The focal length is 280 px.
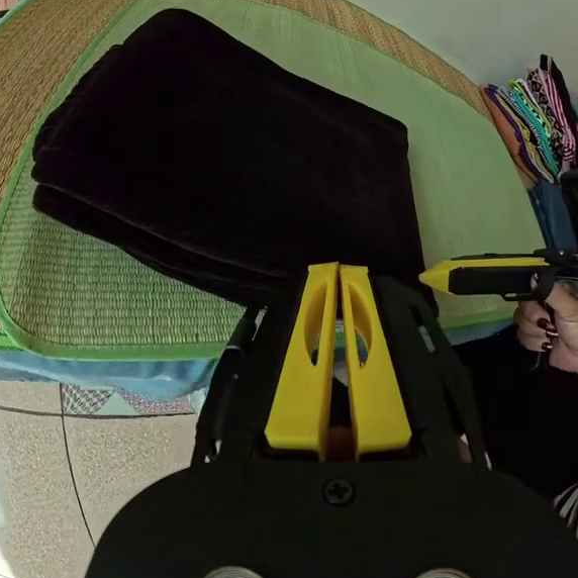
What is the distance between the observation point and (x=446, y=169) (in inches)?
25.31

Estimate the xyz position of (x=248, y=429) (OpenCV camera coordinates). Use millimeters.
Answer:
(-11, 35, 68)

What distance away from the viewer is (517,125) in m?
0.922

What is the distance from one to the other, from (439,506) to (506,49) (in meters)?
1.883

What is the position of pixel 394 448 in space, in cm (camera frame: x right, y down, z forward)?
(2.4, 3.9, 6.0)

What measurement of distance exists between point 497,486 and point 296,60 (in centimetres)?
76.7

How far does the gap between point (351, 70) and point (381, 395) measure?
0.829 metres

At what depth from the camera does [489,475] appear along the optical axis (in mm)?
43

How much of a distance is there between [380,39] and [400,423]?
4.067ft

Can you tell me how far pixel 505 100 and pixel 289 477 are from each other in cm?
173.2

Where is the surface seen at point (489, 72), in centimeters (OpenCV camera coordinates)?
(105.4, -121.9, 102.7)

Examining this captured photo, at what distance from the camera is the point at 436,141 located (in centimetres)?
66.8

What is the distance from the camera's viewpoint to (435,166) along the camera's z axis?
24.46 inches

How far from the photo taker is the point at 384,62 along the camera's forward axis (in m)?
0.716

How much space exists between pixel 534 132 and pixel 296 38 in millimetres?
1152

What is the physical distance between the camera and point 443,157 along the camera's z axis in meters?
0.658

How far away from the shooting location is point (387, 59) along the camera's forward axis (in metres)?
0.736

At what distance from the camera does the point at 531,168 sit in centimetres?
97.1
